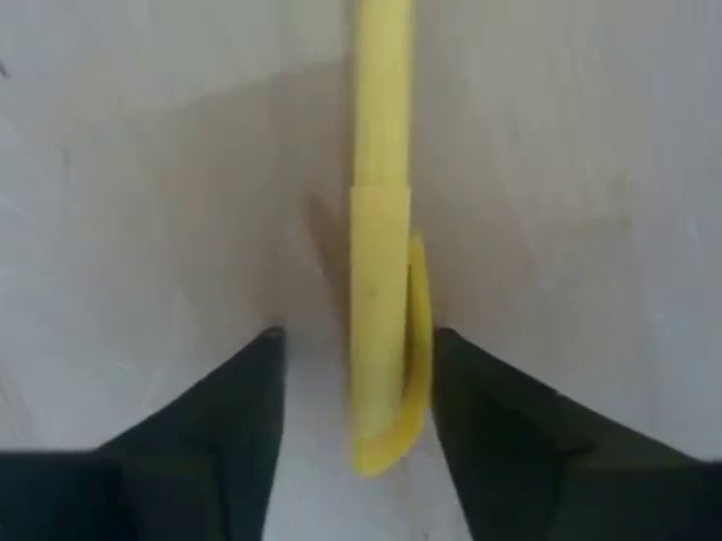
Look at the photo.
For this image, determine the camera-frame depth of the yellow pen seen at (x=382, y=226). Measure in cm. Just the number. 8.5
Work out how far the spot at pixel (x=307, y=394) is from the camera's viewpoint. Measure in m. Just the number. 0.097
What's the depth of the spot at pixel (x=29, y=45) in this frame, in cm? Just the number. 7.4
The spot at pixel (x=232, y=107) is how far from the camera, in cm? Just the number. 8.2
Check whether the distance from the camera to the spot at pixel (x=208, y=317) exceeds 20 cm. no
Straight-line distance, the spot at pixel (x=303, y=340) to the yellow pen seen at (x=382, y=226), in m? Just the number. 0.028
